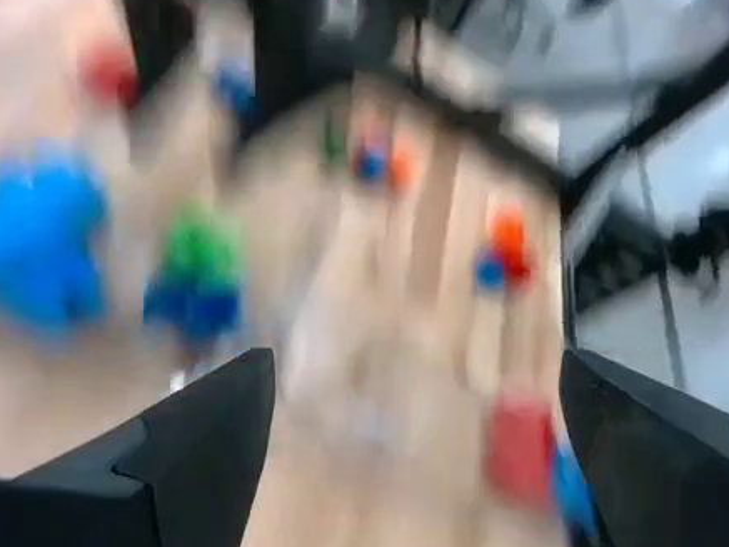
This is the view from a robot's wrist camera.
real distance the point at (461, 137) to the point at (646, 247) (cm):
35.2
range delta the point at (237, 34) minus the point at (454, 461) (cm):
12.0
3D dist the point at (237, 34) to the point at (454, 461) (cm):
50.4
